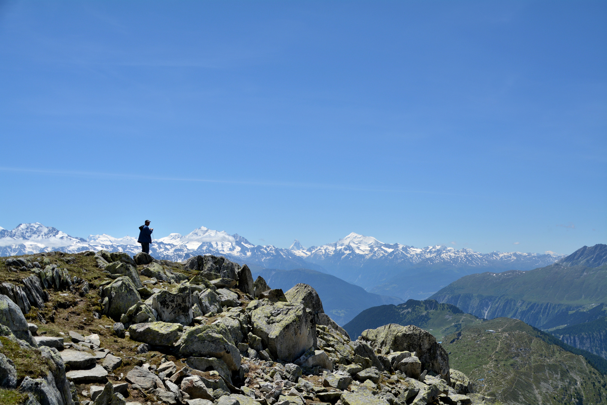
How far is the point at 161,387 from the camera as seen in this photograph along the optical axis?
45.4ft

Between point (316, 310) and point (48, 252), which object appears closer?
point (48, 252)

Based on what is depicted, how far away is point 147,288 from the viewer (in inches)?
950

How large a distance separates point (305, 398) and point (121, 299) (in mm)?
11620

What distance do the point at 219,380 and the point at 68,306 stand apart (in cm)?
1022

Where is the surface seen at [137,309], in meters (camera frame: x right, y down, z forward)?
(-9.08, 5.83, 20.14)

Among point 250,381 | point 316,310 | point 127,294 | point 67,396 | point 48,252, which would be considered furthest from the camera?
point 316,310

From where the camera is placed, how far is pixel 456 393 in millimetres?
27328

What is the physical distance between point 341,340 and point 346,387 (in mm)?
12195

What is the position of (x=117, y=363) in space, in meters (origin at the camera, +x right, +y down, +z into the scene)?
(-7.38, 6.41, 14.64)

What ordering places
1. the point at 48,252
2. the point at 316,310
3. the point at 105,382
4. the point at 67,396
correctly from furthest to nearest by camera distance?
1. the point at 316,310
2. the point at 48,252
3. the point at 105,382
4. the point at 67,396

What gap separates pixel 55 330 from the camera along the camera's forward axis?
1571cm

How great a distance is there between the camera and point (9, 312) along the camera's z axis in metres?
12.1

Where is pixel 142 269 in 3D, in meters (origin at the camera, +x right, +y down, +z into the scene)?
(-13.27, 5.51, 30.38)

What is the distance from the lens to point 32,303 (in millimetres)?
17688

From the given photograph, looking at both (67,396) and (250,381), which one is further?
(250,381)

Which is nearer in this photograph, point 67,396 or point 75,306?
point 67,396

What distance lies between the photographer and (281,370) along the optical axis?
19.7 m

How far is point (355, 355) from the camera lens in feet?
91.6

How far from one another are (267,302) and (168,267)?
43.9 feet

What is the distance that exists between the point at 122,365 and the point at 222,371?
13.8 ft

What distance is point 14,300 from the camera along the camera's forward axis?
15789mm

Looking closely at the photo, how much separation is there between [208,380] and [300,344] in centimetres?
962
